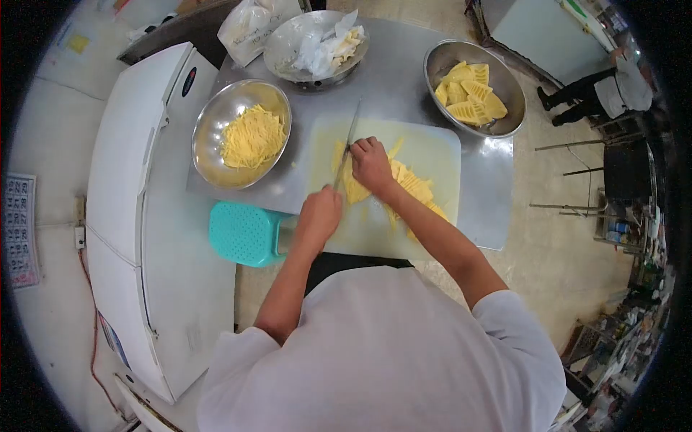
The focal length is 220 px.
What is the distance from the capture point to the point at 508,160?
536 millimetres

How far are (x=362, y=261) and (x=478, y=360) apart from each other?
0.339 metres

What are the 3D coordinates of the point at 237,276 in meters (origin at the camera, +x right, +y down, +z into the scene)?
(-0.774, 0.440, 1.411)

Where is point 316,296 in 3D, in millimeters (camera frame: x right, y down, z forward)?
(-59, 161, 419)

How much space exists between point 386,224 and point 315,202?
20.1cm

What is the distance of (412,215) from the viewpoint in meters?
0.418

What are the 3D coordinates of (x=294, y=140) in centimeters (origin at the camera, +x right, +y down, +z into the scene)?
(-14.2, -20.7, 57.4)

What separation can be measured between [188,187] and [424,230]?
28.98 inches

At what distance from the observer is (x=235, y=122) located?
53.0cm

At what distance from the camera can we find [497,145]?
53.4 centimetres

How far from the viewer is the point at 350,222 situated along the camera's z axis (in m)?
0.511

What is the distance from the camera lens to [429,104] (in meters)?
0.568

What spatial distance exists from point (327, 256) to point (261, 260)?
0.492 metres

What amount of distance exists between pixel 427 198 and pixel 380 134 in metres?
0.195

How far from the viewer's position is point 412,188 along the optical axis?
1.655 ft

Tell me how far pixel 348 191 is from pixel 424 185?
0.182 m

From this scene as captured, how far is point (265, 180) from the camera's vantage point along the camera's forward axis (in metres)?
0.609

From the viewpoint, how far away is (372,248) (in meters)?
0.484
